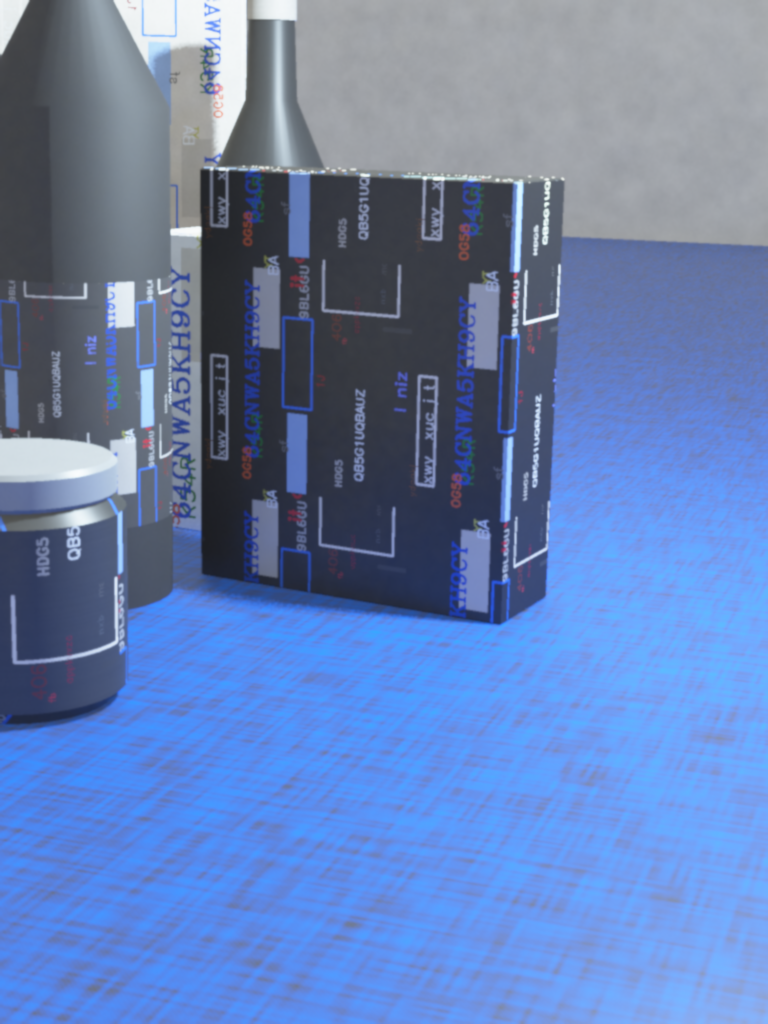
Which has the lower depth value, the point at (550, 726) or the point at (159, 580)? Reply in plain English.

The point at (550, 726) is the nearer one.

delta depth the point at (568, 237) vs the point at (41, 357) (inches)? Reply in plain English.

The point at (568, 237) sits 95.8 inches further back.

Estimate depth: the box at (380, 384). Answer in inches. Reply in plain English.

It's roughly 32.0 inches from the lens.

Depth estimate for the point at (60, 313), please. Answer in inches. Reply in plain English.

30.6 inches from the camera.

